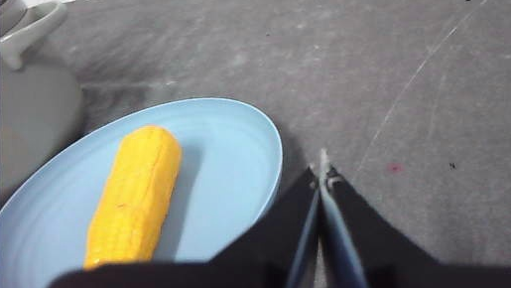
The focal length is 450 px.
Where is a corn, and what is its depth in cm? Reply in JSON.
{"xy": [134, 196], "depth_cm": 27.1}
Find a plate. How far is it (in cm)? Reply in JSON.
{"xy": [230, 182], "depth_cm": 31.4}
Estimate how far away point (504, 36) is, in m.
0.40
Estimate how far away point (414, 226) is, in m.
0.25
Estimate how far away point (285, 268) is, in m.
0.07
